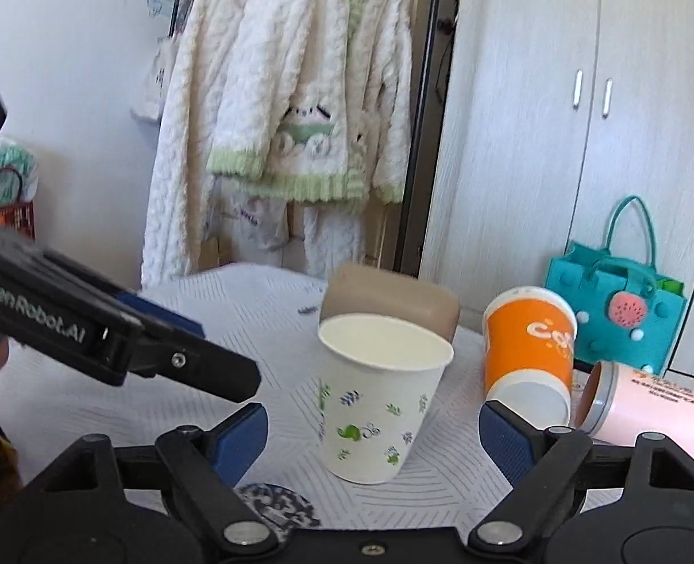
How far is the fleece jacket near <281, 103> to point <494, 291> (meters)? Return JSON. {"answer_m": 0.659}
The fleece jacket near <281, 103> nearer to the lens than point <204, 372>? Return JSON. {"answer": false}
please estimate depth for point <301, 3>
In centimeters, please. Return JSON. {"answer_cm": 68.0}
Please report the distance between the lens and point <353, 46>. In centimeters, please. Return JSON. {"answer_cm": 82.5}
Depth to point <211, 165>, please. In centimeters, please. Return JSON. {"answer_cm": 75.9}
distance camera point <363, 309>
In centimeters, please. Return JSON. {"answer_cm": 33.6}
